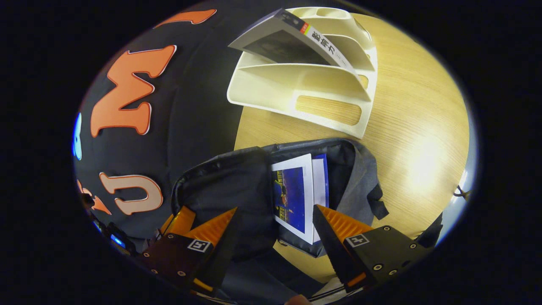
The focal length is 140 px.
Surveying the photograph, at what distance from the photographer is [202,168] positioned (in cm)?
17.1

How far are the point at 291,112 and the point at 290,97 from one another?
0.163 feet

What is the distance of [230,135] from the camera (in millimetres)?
612

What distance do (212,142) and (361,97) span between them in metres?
0.571

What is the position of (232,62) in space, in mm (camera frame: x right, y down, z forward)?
(-164, -446, 417)

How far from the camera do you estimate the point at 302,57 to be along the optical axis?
0.174 meters

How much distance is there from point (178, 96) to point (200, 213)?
0.445 meters

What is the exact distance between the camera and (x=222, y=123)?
0.551 meters

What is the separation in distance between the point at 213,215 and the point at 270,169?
172 millimetres

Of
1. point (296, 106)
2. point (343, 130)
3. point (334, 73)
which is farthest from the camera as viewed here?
point (296, 106)

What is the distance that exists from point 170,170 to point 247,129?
15.57 inches

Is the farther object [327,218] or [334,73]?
[334,73]

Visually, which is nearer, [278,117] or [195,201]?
[195,201]

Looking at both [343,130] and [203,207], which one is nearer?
[203,207]

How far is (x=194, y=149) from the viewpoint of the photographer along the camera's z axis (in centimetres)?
50.6

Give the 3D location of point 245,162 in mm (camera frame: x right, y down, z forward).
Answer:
(-46, 13, 240)

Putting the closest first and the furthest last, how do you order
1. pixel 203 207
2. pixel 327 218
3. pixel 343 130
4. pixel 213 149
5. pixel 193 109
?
pixel 327 218 < pixel 203 207 < pixel 343 130 < pixel 193 109 < pixel 213 149

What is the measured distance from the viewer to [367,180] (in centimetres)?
19.4

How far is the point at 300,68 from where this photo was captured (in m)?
0.176

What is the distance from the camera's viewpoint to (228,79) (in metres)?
0.461

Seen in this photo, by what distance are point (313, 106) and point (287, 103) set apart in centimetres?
8.0

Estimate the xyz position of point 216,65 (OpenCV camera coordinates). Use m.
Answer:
(-0.217, -0.404, 0.383)

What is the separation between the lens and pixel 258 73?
24.9 cm
